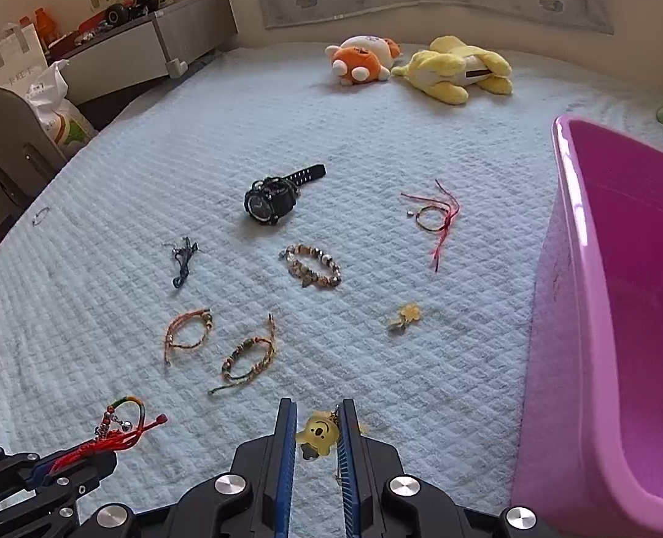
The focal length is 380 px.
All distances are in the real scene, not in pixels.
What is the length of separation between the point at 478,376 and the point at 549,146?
1.663 ft

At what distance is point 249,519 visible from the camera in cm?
6.3

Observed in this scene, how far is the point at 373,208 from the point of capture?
0.505m

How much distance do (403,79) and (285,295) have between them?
667 millimetres

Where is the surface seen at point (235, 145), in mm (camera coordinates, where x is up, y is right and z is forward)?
(236, -175, 668)

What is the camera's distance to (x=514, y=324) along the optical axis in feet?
1.191

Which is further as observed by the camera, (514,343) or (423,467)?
(514,343)

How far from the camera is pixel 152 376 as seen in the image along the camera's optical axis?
362 millimetres

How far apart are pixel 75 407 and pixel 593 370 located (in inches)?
18.71

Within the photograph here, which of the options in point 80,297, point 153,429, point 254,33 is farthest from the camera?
point 254,33

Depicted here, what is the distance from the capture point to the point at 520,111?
2.274 feet

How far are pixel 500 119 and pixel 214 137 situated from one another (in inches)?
22.37

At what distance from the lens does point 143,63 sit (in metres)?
0.886

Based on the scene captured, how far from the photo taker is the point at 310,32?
112.7 cm

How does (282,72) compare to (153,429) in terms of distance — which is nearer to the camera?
(153,429)

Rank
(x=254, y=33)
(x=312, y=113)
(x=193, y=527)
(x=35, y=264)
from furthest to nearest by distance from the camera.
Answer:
(x=254, y=33) > (x=312, y=113) > (x=35, y=264) > (x=193, y=527)

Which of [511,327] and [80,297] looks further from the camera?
[80,297]

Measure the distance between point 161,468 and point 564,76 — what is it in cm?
128.1

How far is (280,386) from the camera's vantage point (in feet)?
1.128

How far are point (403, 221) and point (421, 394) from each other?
0.766 feet

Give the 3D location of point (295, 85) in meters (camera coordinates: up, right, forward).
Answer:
(0.456, -0.082, 0.851)

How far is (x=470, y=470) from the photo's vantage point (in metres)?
0.269

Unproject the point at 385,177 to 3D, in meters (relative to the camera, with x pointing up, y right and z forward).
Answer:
(0.136, 0.080, 0.545)
